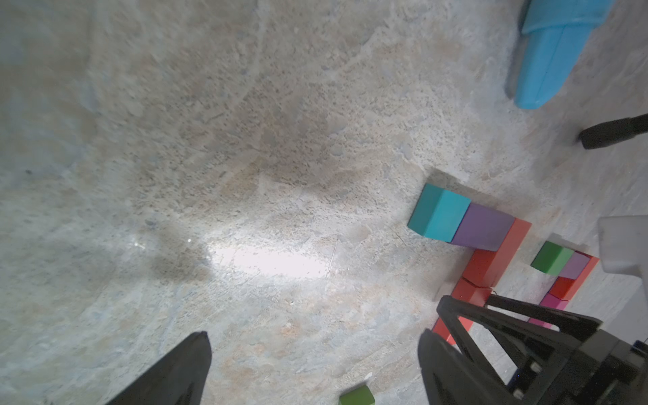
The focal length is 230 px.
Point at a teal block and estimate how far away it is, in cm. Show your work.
Pixel: (442, 207)
Endpoints: (428, 237), (448, 191)
Span in pixels = sqrt((448 - 428)**2 + (237 - 191)**2) = 50 px
Actual span ~ 2.9 cm
Distance from the camera = focal length * actual span / span in pixels = 230 * 2.9 / 50 = 13.3 cm
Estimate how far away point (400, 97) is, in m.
0.117
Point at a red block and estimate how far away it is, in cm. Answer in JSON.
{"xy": [487, 266], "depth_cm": 18.6}
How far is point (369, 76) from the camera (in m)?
0.107
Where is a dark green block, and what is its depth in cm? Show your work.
Pixel: (552, 258)
Endpoints: (540, 250), (564, 265)
Span in pixels = sqrt((564 - 540)**2 + (265 - 250)**2) = 28 px
Actual span ~ 2.8 cm
Distance from the camera = focal length * actual span / span in pixels = 230 * 2.8 / 28 = 23.0 cm
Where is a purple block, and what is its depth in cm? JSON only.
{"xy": [484, 225], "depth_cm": 16.0}
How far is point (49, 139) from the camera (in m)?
0.075
